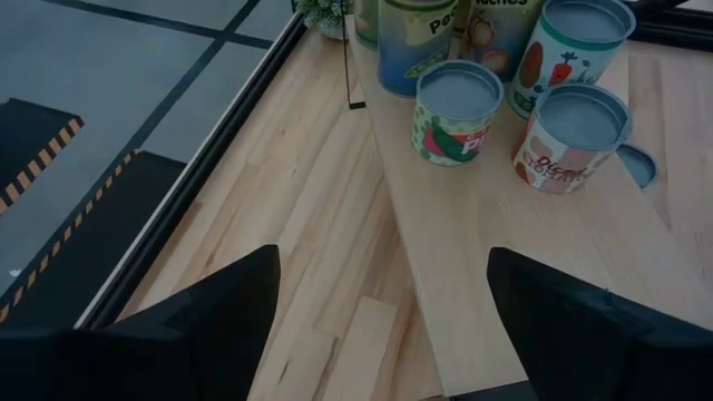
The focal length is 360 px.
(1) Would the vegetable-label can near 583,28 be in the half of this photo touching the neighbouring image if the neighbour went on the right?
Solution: yes
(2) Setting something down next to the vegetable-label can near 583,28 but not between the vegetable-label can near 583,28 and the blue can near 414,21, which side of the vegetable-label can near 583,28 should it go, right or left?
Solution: right
